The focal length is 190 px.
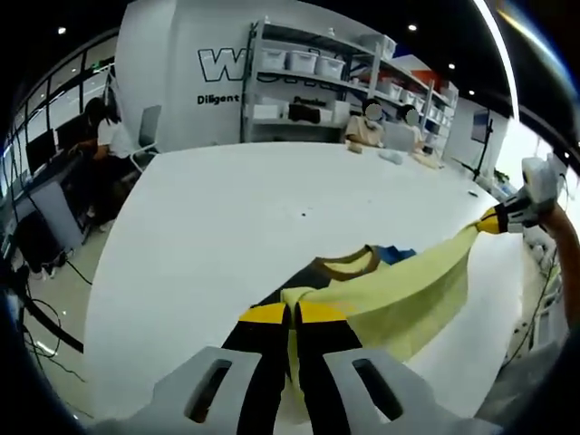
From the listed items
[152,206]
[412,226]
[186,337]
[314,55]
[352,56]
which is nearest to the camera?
[186,337]

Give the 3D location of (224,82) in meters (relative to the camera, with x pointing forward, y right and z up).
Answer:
(1.215, -0.571, 1.098)

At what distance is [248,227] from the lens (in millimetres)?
323

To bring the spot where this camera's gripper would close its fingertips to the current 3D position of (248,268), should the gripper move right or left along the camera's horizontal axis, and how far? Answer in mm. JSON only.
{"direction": "left", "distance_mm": 61}

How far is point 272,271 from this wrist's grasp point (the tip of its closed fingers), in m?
0.142

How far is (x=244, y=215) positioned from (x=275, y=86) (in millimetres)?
1377

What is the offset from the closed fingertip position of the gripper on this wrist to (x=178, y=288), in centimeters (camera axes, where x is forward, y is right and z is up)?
(8.3, -14.8, -4.2)

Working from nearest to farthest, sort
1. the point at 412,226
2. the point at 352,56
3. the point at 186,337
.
the point at 186,337 → the point at 412,226 → the point at 352,56

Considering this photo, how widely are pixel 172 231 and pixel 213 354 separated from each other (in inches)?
11.42

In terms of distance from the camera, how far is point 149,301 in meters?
0.180

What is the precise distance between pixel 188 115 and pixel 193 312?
160.6cm

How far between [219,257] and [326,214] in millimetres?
221

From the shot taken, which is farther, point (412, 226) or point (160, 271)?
point (412, 226)

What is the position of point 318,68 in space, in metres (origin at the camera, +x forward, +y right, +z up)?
(1.108, 0.179, 1.106)

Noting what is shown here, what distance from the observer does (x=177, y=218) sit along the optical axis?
30.7cm

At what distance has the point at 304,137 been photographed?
1444 mm

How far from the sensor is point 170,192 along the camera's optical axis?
1.201 ft

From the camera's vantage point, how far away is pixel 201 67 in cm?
107.1

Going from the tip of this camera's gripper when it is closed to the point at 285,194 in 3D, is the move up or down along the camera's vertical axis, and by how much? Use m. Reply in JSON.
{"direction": "up", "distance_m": 0.101}

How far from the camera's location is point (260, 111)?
1.148 m

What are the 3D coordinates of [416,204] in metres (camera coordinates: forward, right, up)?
(0.473, 0.350, 0.038)

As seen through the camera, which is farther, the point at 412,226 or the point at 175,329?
the point at 412,226

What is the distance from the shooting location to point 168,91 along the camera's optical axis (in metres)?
1.073

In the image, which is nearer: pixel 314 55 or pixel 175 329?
pixel 175 329

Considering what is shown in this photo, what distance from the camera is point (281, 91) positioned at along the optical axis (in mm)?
1297

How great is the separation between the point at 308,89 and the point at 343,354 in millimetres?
1704

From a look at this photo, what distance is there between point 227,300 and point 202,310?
0.116 ft
